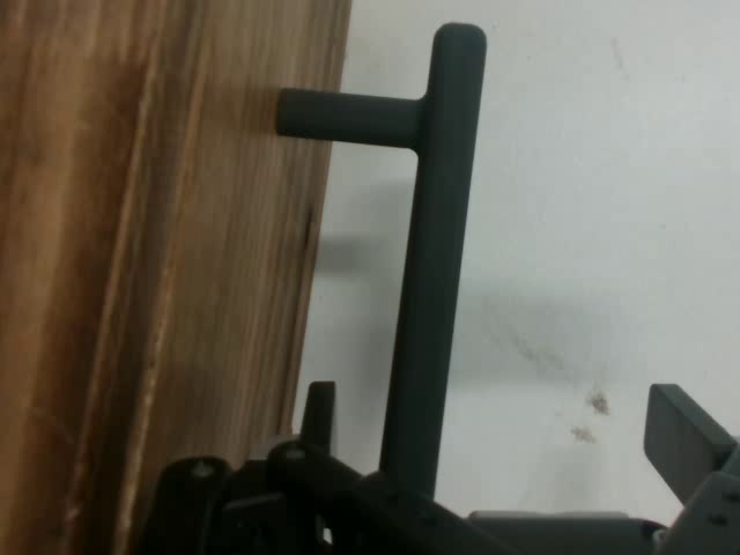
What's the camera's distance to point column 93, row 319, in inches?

5

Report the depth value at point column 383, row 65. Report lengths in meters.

0.28

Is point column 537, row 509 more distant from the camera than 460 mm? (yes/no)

no

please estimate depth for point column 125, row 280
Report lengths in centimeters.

13

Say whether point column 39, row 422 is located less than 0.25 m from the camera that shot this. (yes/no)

yes

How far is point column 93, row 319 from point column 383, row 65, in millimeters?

186

